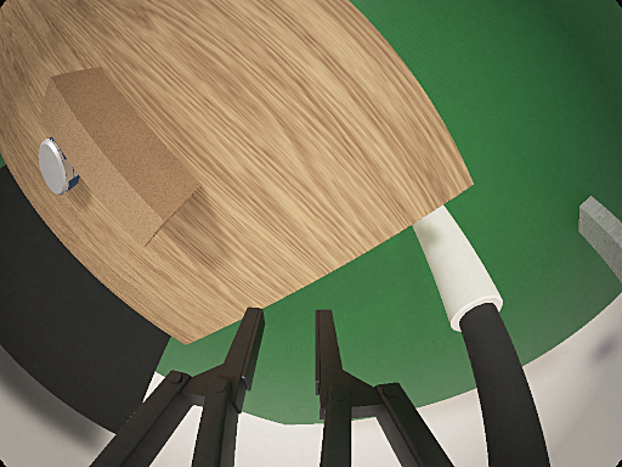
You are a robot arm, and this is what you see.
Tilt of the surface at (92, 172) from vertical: 90°
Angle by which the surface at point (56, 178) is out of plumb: 89°
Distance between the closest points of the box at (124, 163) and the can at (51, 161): 6.8 centimeters
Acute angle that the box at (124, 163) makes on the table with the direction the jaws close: 53°
